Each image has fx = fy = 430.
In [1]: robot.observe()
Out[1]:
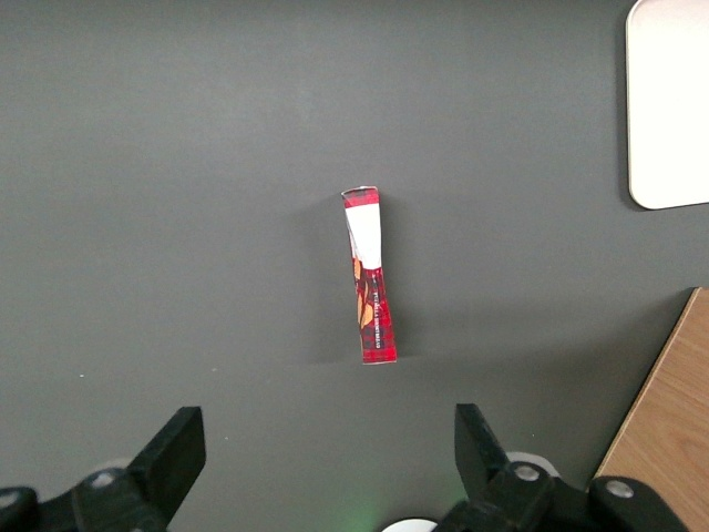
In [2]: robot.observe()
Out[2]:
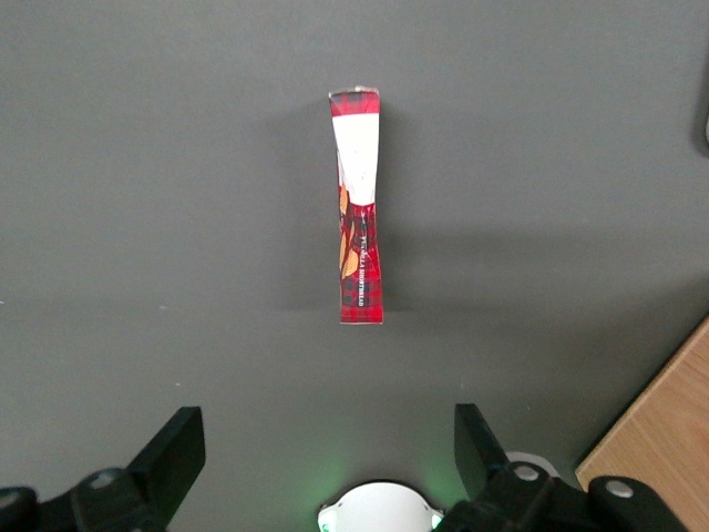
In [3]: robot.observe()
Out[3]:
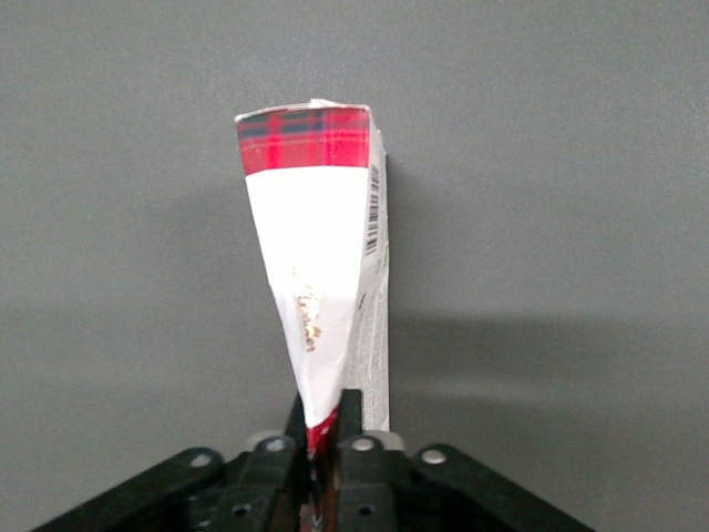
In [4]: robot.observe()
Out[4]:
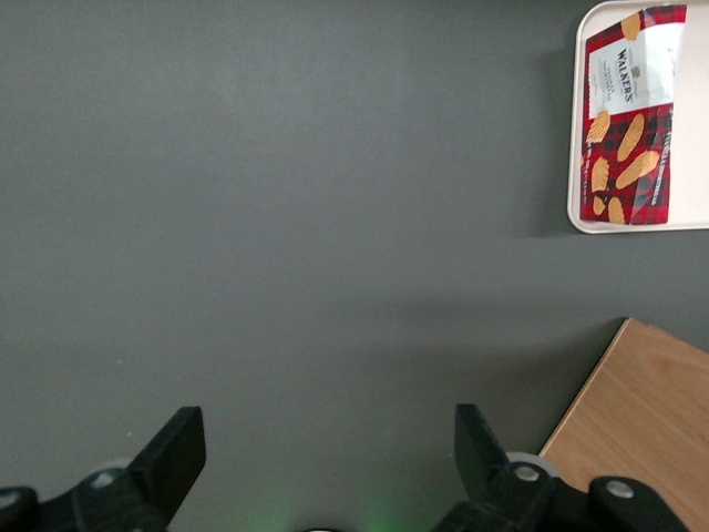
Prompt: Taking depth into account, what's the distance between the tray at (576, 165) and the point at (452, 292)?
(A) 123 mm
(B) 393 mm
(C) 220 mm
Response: C

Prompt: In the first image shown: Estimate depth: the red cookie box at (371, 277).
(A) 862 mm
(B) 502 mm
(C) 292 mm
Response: B

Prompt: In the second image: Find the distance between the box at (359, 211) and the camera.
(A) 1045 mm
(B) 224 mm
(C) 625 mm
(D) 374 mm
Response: D

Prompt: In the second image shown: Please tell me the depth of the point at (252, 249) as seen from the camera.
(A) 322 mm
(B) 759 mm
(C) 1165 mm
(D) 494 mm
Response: D

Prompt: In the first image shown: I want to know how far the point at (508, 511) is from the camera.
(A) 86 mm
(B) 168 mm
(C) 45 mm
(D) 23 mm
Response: A

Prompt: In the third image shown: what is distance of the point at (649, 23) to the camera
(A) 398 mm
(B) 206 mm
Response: B

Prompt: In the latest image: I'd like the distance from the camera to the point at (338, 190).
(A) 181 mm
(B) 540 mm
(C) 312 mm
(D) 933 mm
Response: B

